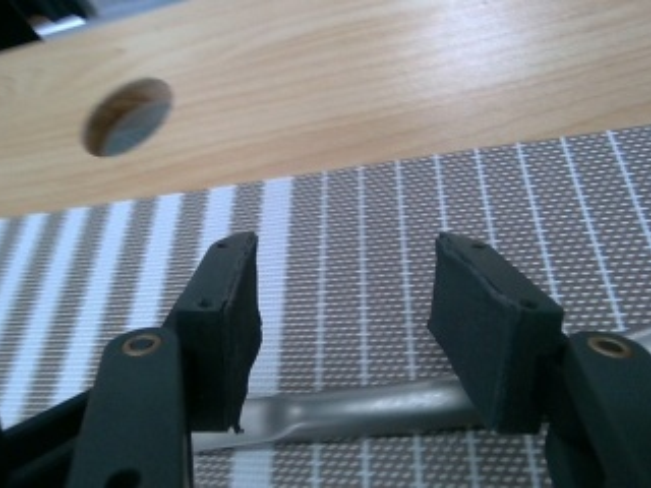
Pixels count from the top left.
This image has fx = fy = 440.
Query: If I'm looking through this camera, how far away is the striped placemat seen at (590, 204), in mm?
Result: 128
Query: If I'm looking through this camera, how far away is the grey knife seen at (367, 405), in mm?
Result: 115
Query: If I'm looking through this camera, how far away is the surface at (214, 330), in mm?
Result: 72
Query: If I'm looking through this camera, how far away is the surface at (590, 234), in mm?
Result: 124
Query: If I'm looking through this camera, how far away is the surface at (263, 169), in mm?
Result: 168
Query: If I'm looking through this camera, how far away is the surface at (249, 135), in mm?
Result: 179
